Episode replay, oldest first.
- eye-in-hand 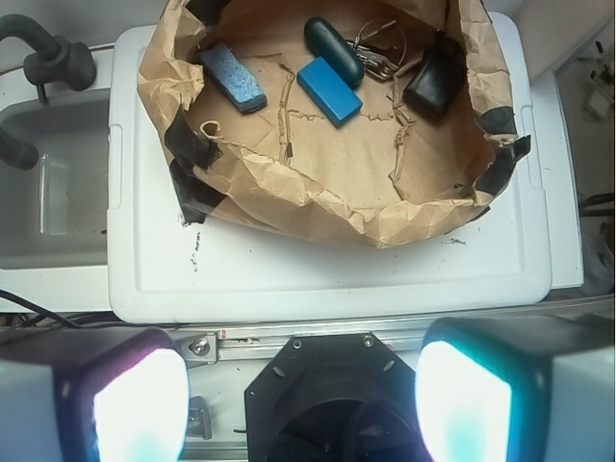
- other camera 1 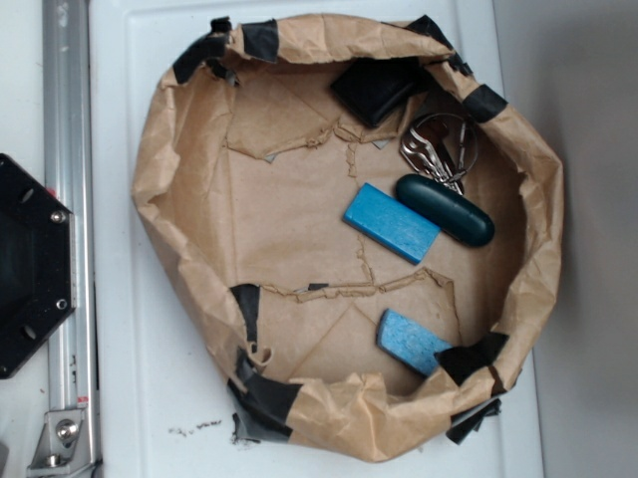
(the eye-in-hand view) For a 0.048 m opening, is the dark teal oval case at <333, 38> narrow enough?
Yes.

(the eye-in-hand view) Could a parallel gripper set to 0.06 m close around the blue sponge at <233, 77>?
Yes.

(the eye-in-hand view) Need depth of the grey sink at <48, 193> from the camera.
0.318 m.

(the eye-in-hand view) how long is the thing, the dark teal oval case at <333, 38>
close to 0.072 m

